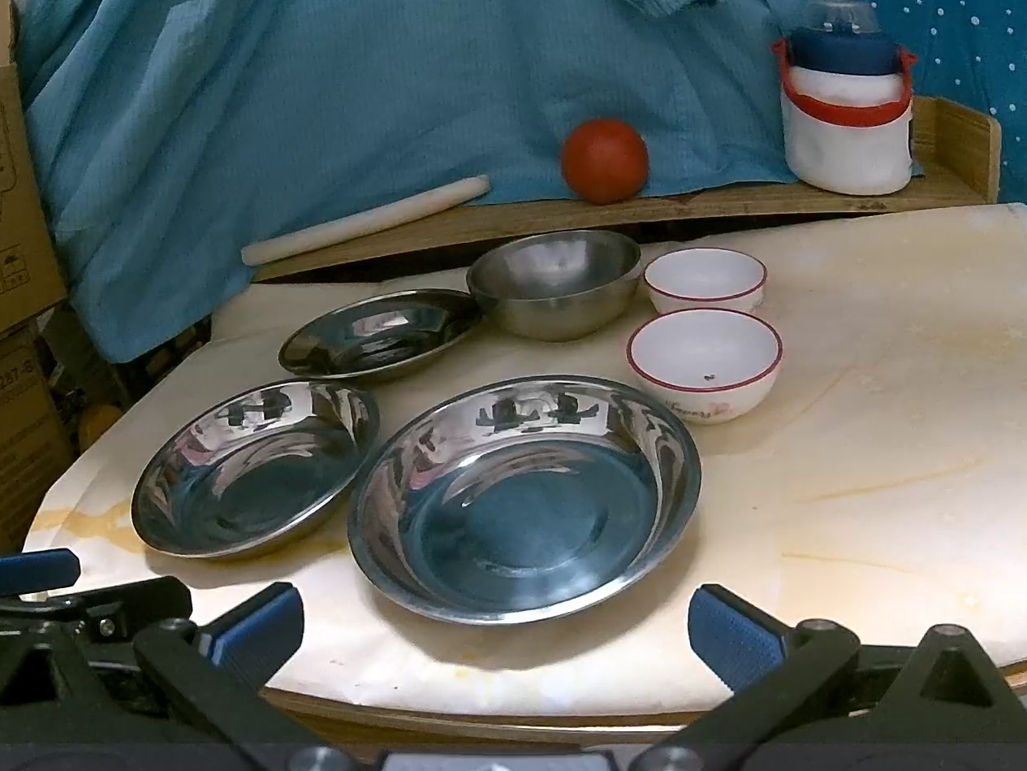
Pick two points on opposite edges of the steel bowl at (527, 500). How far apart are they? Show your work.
Physical span ~ 16.1 cm
Opposite edges: (348, 530), (700, 471)
Span in pixels = sqrt((700 - 348)**2 + (530 - 471)**2) = 357 px
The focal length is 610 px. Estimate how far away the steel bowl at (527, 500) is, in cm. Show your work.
Distance = focal length * physical span / span in pixels = 610 * 16.1 / 357 = 27.5 cm
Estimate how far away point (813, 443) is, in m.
0.288
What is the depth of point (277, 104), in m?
0.465
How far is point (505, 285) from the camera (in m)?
0.443
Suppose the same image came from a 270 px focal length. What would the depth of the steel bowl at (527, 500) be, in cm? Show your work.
Distance = focal length * physical span / span in pixels = 270 * 16.1 / 357 = 12.2 cm
